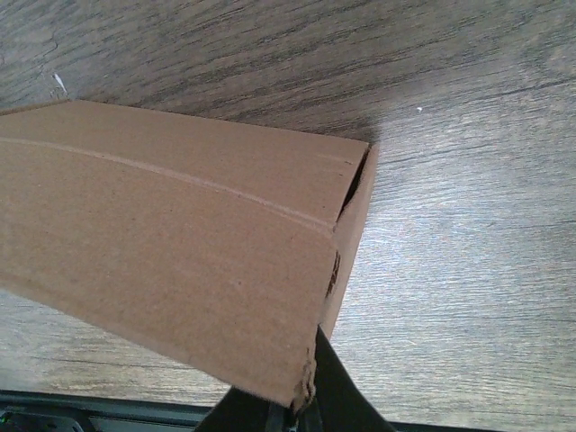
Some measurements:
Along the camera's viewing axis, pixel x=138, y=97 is 19.6 cm out.
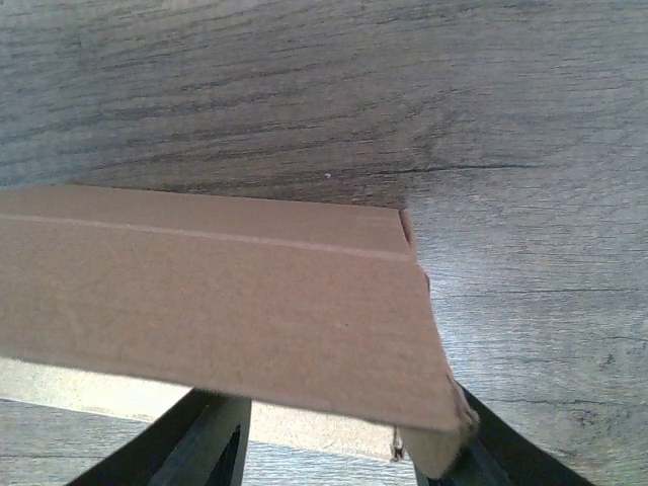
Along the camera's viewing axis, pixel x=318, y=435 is 21.2 cm out.
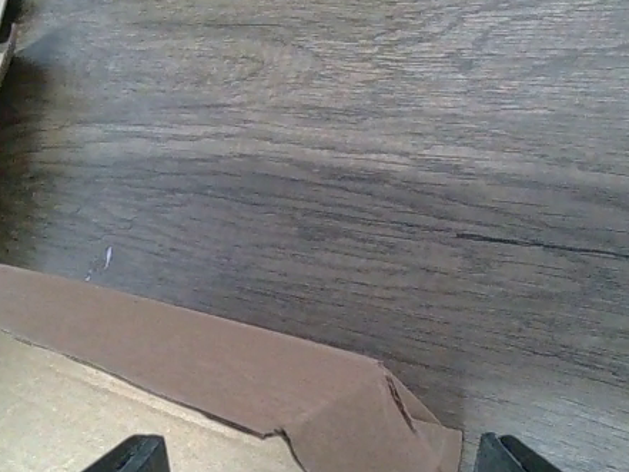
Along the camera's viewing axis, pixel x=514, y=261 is 21.0 cm out.
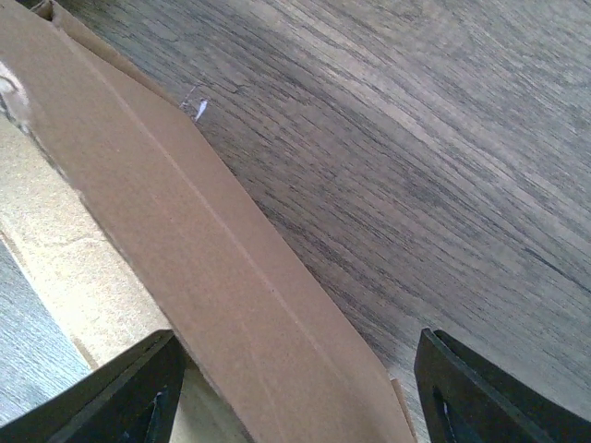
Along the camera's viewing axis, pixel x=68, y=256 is 10.0 cm out.
